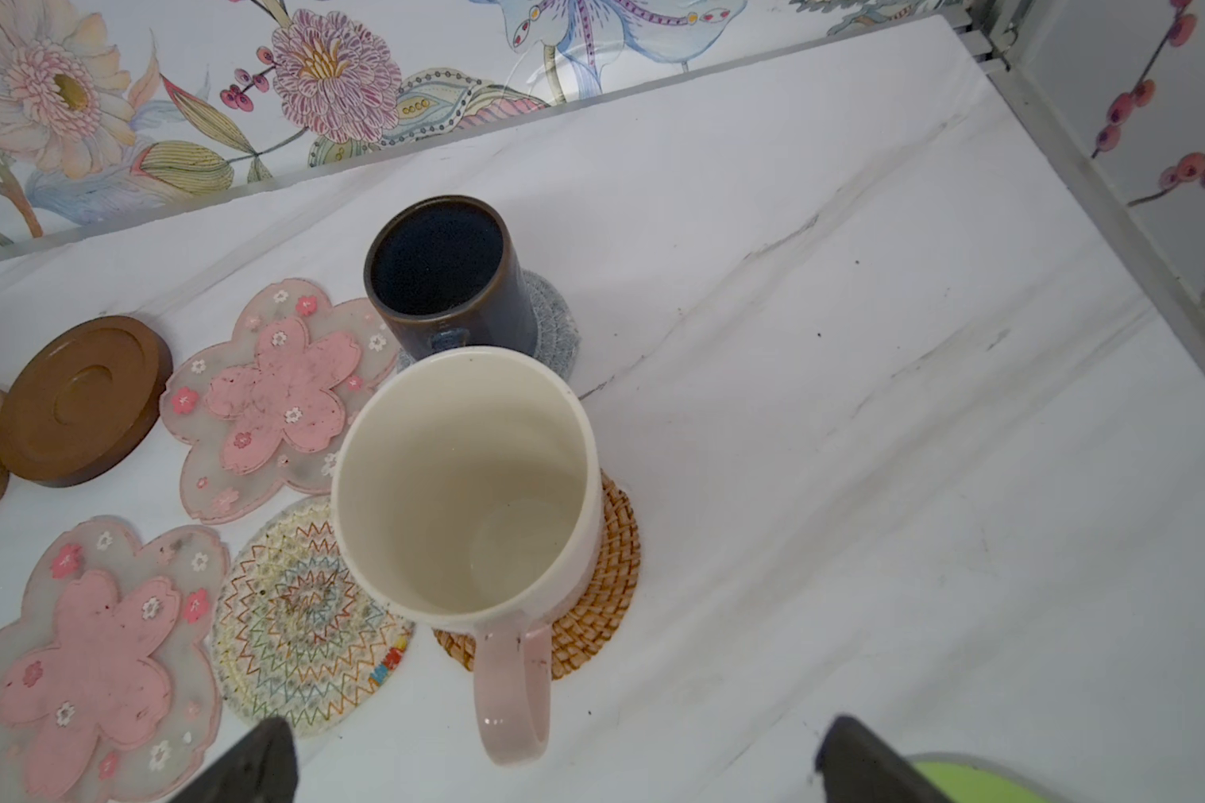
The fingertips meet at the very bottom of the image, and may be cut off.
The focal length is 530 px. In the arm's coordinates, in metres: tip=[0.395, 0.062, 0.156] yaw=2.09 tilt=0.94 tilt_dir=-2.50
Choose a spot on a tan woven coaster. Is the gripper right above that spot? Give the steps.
Tan woven coaster: pixel (613, 571)
Spot straight below the gripper: (605, 733)
Gap right in the image ≈ 0.007 m
Gap up in the image ≈ 0.061 m
Image right, in the arm's axes = (cos(yaw), sin(yaw)) = (cos(2.09), sin(2.09)) = (-0.496, 0.868)
Image up, in the arm's axes = (-sin(yaw), cos(yaw)) = (-0.868, -0.496)
Move = gap right * image right + gap up * image up = 0.007 * (-0.496, 0.868) + 0.061 * (-0.868, -0.496) = (-0.056, -0.024) m
Goal = tip + move = (0.395, 0.062) + (-0.056, -0.024) = (0.339, 0.038) m
Distance to move = sqrt((-0.056)^2 + (-0.024)^2) = 0.061 m
Lined up (within 0.02 m)? 0.061 >= 0.02, so no
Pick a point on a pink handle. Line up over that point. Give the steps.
Pink handle: pixel (514, 700)
Spot straight below the gripper: (605, 733)
Gap right in the image ≈ -0.018 m
Gap up in the image ≈ 0.009 m
Image right, in the arm's axes = (cos(yaw), sin(yaw)) = (cos(2.09), sin(2.09)) = (-0.496, 0.868)
Image up, in the arm's axes = (-sin(yaw), cos(yaw)) = (-0.868, -0.496)
Move = gap right * image right + gap up * image up = -0.018 * (-0.496, 0.868) + 0.009 * (-0.868, -0.496) = (0.001, -0.020) m
Goal = tip + move = (0.395, 0.062) + (0.001, -0.020) = (0.396, 0.042) m
Distance to move = sqrt(0.001^2 + (-0.020)^2) = 0.02002 m
Lined up already (within 0.02 m)? 0.02002 >= 0.02, so no
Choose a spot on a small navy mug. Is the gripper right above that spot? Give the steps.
Small navy mug: pixel (440, 274)
Spot straight below the gripper: (605, 733)
Gap right in the image ≈ -0.064 m
Gap up in the image ≈ 0.184 m
Image right, in the arm's axes = (cos(yaw), sin(yaw)) = (cos(2.09), sin(2.09)) = (-0.496, 0.868)
Image up, in the arm's axes = (-sin(yaw), cos(yaw)) = (-0.868, -0.496)
Move = gap right * image right + gap up * image up = -0.064 * (-0.496, 0.868) + 0.184 * (-0.868, -0.496) = (-0.128, -0.147) m
Goal = tip + move = (0.395, 0.062) + (-0.128, -0.147) = (0.267, -0.085) m
Distance to move = sqrt((-0.128)^2 + (-0.147)^2) = 0.195 m
Lined up (within 0.02 m)? 0.195 >= 0.02, so no
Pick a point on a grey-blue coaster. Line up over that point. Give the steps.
Grey-blue coaster: pixel (551, 324)
Spot straight below the gripper: (605, 733)
Gap right in the image ≈ -0.020 m
Gap up in the image ≈ 0.191 m
Image right, in the arm's axes = (cos(yaw), sin(yaw)) = (cos(2.09), sin(2.09)) = (-0.496, 0.868)
Image up, in the arm's axes = (-sin(yaw), cos(yaw)) = (-0.868, -0.496)
Move = gap right * image right + gap up * image up = -0.020 * (-0.496, 0.868) + 0.191 * (-0.868, -0.496) = (-0.156, -0.112) m
Goal = tip + move = (0.395, 0.062) + (-0.156, -0.112) = (0.239, -0.050) m
Distance to move = sqrt((-0.156)^2 + (-0.112)^2) = 0.192 m
Lined up already (within 0.02 m)? 0.192 >= 0.02, so no
